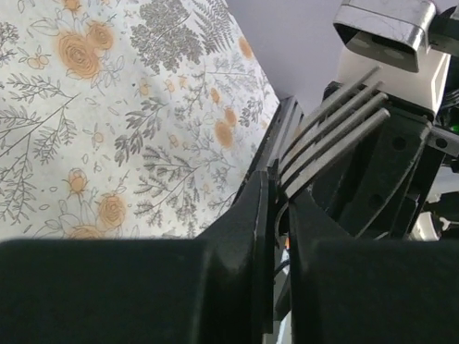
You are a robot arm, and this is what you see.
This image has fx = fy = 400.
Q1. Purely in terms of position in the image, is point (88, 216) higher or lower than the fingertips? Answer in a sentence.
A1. In the image, point (88, 216) appears lower than the fingertips.

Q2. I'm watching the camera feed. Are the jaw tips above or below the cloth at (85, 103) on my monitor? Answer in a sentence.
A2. In the camera image, the jaw tips are below the cloth at (85, 103).

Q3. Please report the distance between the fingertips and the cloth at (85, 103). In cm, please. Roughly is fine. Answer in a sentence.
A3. Distance from the claw tips to the cloth is estimated at 26 cm.

